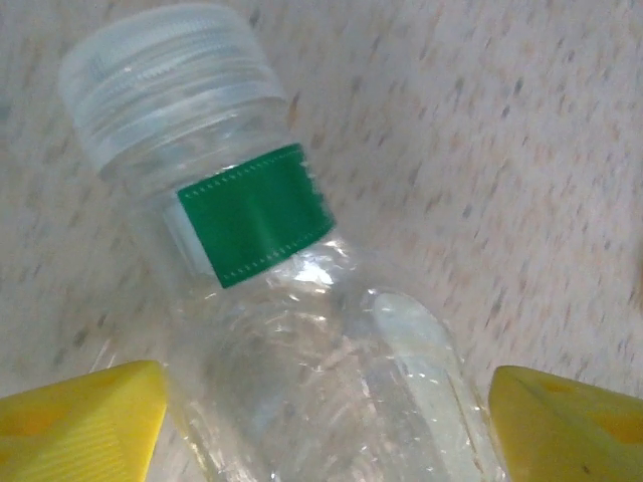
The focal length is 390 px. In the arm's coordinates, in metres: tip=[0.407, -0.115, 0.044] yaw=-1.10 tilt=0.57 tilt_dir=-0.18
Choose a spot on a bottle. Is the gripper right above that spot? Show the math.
Bottle: at (315, 372)
Going straight down, the gripper lands at: (292, 347)
Gap right in the image ≈ 0.008 m
Gap up in the image ≈ -0.009 m
Image right, in the arm's axes = (cos(yaw), sin(yaw)) = (cos(-1.10), sin(-1.10)) = (0.454, -0.891)
Image up, in the arm's axes = (-sin(yaw), cos(yaw)) = (0.891, 0.454)
Move = gap right × image right + gap up × image up = 0.008 × (0.454, -0.891) + (-0.009) × (0.891, 0.454) = (-0.004, -0.011) m
Target = tip + move = (0.407, -0.115) + (-0.004, -0.011) = (0.403, -0.126) m
Length of the move = √((-0.004)² + (-0.011)²) = 0.012 m
Lined up (within 0.02 m)? 0.012 < 0.02, so yes
